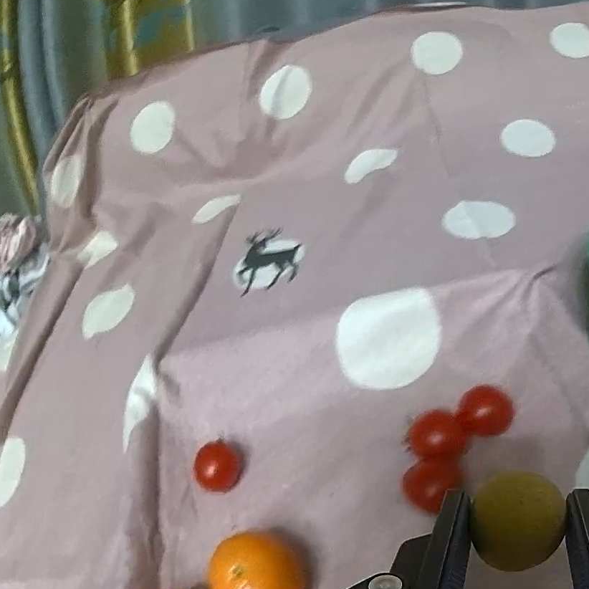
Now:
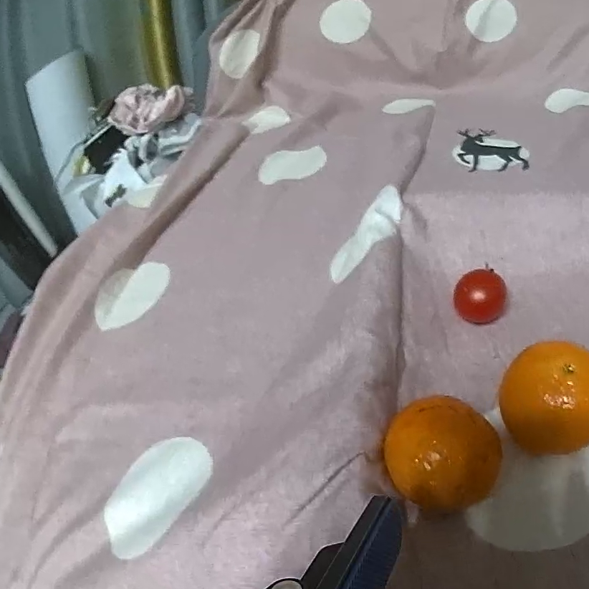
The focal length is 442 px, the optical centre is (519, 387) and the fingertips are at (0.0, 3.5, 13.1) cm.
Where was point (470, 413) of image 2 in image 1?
out of view
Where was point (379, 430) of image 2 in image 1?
out of view
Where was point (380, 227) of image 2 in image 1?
[136, 410]
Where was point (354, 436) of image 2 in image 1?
out of view
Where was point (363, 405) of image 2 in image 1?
out of view
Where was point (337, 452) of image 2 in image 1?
out of view
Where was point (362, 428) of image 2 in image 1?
out of view
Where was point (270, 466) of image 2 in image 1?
out of view
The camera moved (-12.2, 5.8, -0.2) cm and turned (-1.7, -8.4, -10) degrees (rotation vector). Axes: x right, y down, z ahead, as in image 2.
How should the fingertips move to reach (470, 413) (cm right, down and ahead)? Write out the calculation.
In image 1: out of view, so can't triangulate
Depth: about 15.5 cm
Right of the camera = (x - centre x) * depth / focal length = (470 - 519) * 15.5 / 442 = -1.7 cm
Down from the camera = (y - centre y) * depth / focal length = (413 - 387) * 15.5 / 442 = 0.9 cm
Offset = (right, down, depth) - fingertips = (-1.7, 0.9, 15.5) - (0.0, 3.5, 13.1) = (-1.7, -2.6, 2.4) cm
Between the fingers? no
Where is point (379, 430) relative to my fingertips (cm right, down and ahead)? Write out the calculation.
In image 1: out of view, so can't triangulate
Depth: about 15.5 cm
Right of the camera: about -5.1 cm
Down from the camera: about 1.6 cm
Offset = (right, down, depth) - fingertips = (-5.1, 1.6, 15.5) - (0.0, 3.5, 13.1) = (-5.1, -1.9, 2.4) cm
Between the fingers? no
